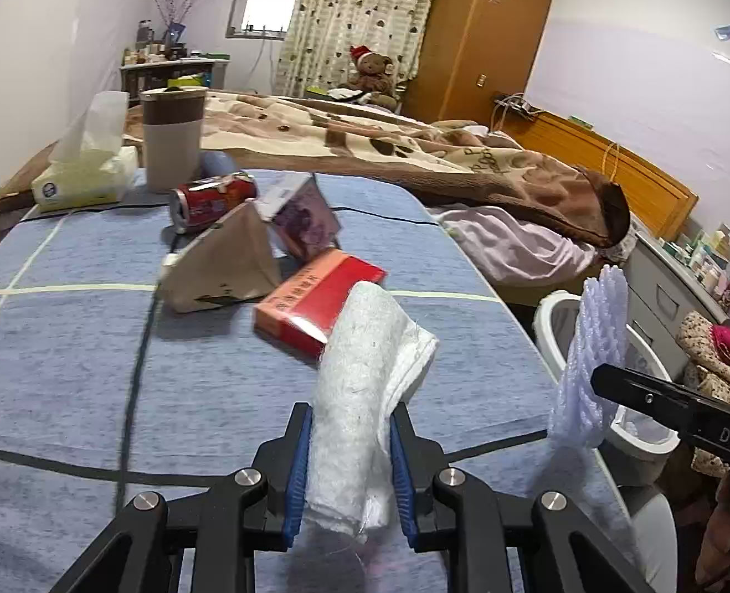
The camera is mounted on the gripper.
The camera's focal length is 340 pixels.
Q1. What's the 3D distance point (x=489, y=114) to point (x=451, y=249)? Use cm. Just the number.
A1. 204.9

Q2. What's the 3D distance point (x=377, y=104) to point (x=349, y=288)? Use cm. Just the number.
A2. 248.5

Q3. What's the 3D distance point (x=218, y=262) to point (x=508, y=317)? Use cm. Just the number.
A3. 26.9

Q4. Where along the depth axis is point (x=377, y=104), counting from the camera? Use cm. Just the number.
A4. 228.2

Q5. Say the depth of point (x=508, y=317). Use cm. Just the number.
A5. 32.1

